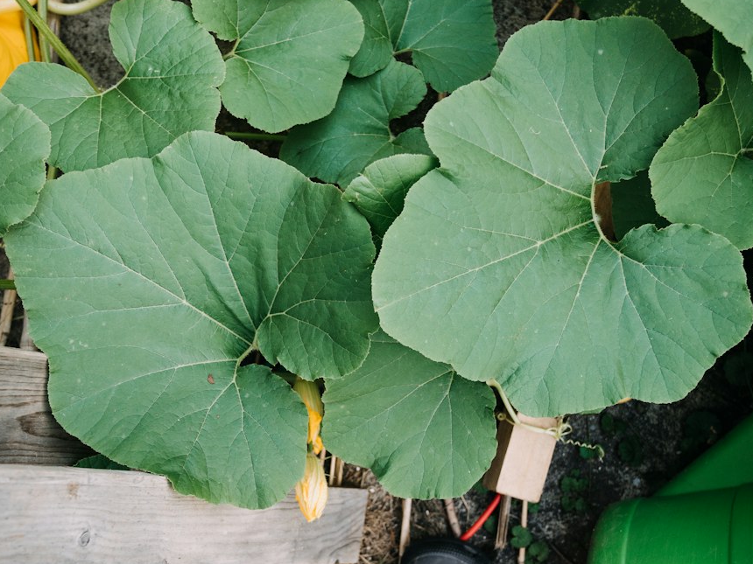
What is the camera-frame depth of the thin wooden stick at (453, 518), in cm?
223.2
